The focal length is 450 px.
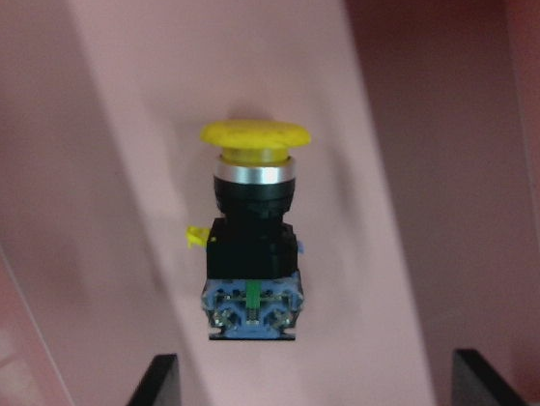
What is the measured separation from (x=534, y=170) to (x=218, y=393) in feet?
0.545

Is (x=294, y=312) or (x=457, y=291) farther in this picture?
(x=457, y=291)

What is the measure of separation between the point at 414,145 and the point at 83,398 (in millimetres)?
180

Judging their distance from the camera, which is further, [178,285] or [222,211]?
[178,285]

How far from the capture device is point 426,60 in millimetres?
171

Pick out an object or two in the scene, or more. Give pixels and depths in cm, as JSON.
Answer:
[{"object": "button", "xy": [254, 241], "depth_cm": 15.4}]

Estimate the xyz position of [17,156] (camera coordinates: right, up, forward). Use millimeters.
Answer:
(-98, 18, 175)

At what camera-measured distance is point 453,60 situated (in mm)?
171

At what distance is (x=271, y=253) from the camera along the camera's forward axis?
15.5 cm

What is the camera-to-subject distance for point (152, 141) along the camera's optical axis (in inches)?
6.90

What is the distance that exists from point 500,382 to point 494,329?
0.088 meters

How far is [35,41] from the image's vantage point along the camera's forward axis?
16.5 centimetres

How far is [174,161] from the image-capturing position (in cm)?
17.8

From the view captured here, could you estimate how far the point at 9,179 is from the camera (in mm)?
177

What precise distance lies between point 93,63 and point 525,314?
0.210 meters

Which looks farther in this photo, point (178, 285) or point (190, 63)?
point (178, 285)

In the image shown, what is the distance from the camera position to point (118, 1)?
0.163m

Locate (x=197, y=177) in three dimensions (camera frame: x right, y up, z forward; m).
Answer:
(-0.029, 0.010, 0.179)
